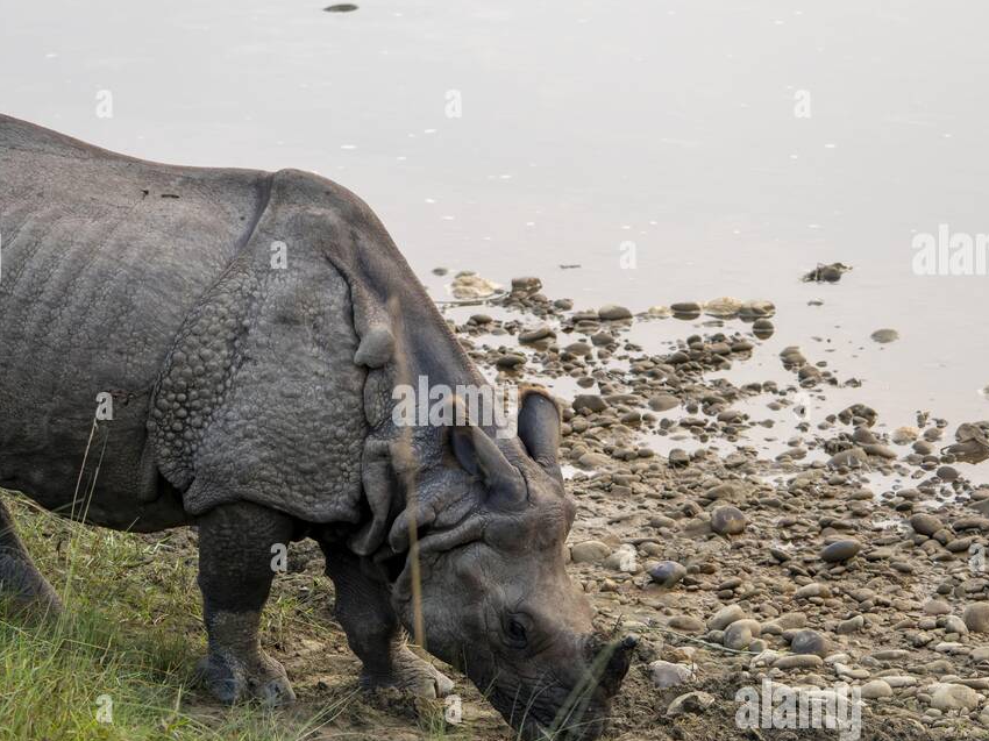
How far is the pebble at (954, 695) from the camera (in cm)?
757.4
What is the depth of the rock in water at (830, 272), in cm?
1251.6
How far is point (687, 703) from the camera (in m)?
7.37
